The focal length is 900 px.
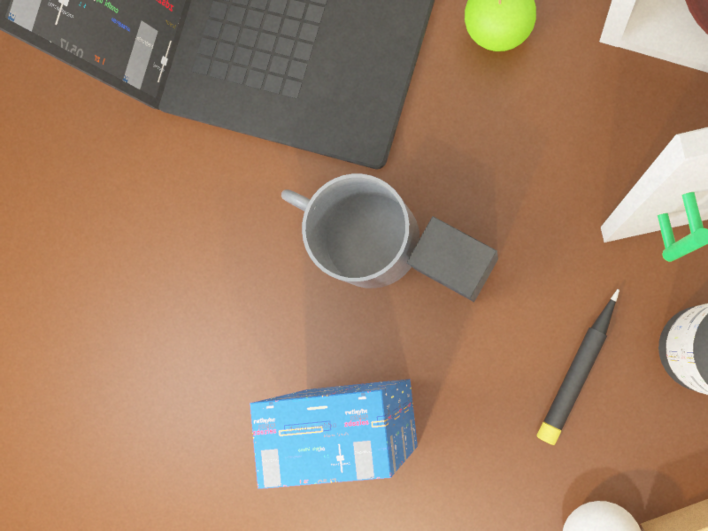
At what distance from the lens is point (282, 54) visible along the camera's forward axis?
2.843 ft

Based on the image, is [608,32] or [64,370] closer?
[608,32]

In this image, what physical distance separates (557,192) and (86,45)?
44.0 centimetres

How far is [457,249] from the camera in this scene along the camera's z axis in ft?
2.466

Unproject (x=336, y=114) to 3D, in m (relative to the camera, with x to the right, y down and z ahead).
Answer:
(-0.016, -0.143, 0.854)

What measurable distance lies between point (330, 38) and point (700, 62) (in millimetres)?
338

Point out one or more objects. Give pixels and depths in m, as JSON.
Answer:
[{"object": "box", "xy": [453, 258], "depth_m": 0.752}, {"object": "mug", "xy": [357, 230], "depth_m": 0.849}, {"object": "marker", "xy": [576, 375], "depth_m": 0.791}]

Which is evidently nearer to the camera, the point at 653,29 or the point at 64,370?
the point at 653,29

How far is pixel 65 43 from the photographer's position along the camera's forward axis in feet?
2.487

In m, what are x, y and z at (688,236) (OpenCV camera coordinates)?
(0.218, -0.019, 0.586)

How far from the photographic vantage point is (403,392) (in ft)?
2.516

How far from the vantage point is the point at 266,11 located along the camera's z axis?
2.867 ft

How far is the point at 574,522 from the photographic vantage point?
29.60 inches

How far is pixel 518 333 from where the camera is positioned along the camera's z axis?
0.820 metres

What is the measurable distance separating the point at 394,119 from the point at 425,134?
33 millimetres

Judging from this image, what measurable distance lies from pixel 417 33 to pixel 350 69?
7.1cm

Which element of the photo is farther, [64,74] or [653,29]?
[64,74]

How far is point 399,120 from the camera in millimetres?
855
